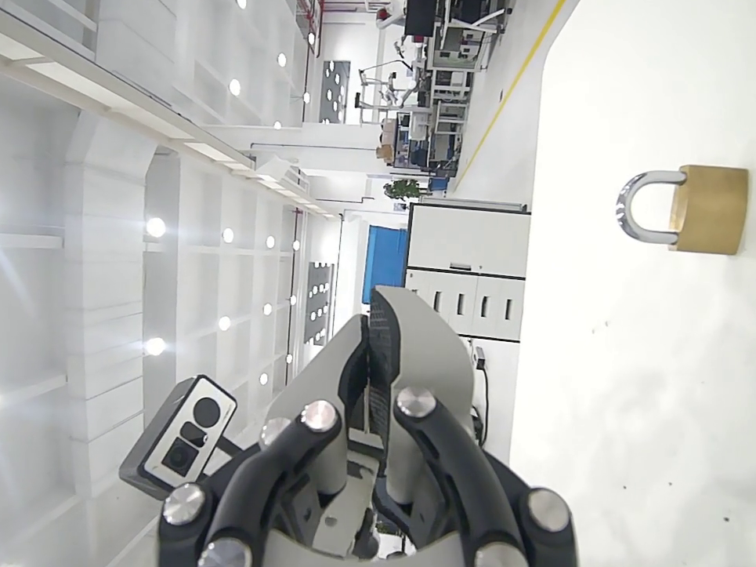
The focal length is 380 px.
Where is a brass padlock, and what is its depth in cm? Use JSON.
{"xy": [700, 209], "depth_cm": 17.7}
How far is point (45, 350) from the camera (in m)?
2.97
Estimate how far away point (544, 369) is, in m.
0.43
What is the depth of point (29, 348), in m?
2.84
